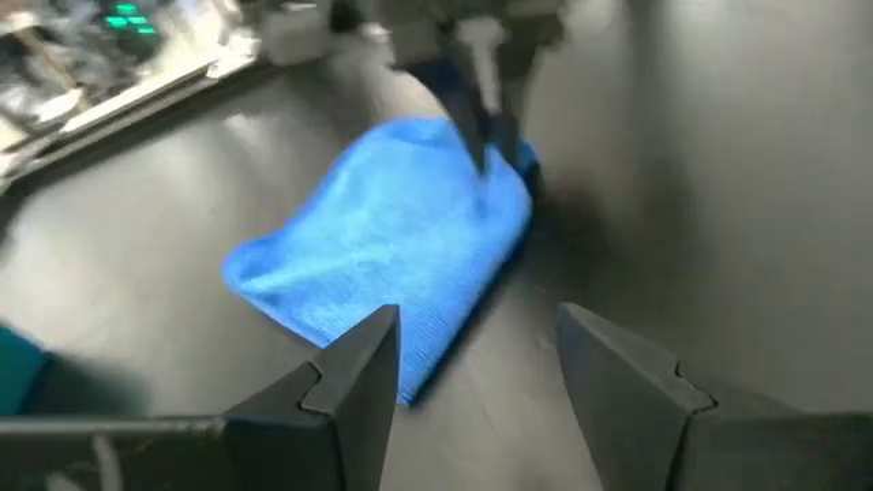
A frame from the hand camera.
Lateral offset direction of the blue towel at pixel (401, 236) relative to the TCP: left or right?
left
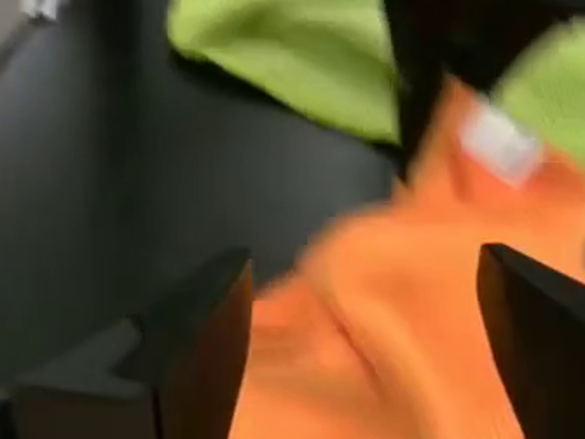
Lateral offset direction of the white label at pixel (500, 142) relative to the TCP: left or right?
right
